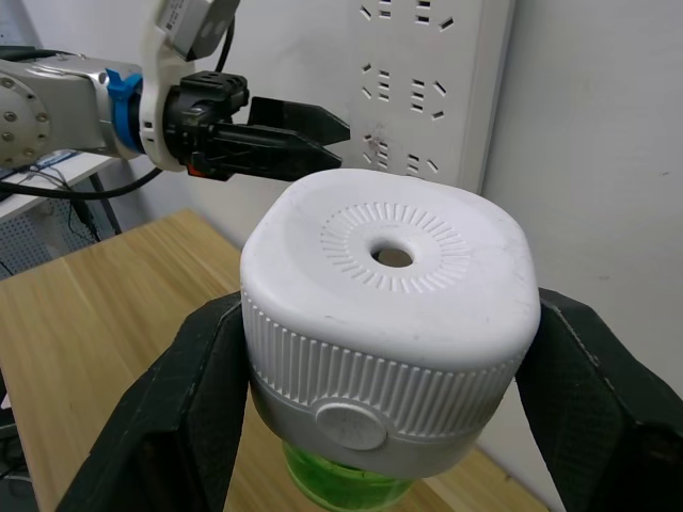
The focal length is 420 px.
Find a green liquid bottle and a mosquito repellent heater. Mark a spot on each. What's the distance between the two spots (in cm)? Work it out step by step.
Green liquid bottle: pixel (342, 480), depth: about 9.2 cm
Mosquito repellent heater: pixel (388, 288), depth: about 7.3 cm
Gap across the image: about 4.5 cm
Depth gap = 9.2 - 7.3 = 1.9 cm
Distance = sqrt(gap across the image^2 + depth gap^2) = sqrt(4.5^2 + 1.9^2) = 4.9 cm
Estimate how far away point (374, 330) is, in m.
0.065
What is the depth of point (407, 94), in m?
0.207
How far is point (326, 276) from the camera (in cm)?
7.4
